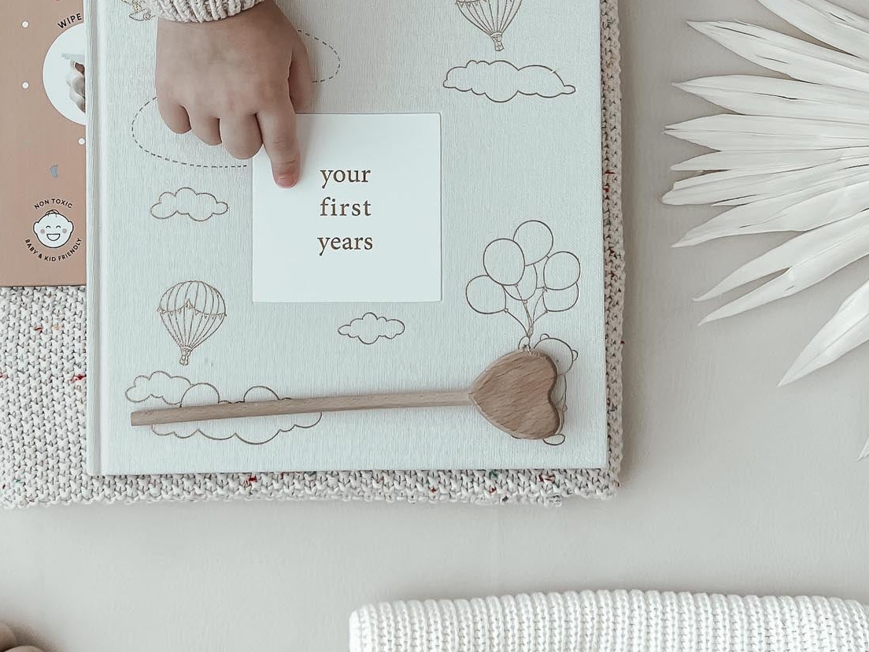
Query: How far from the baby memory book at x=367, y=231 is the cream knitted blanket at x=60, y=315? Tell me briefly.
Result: Best guess: 14.4 cm.
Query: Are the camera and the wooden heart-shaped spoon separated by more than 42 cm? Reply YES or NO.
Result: YES
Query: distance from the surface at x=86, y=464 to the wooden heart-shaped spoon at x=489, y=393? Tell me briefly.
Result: Looks like 17.9 cm.
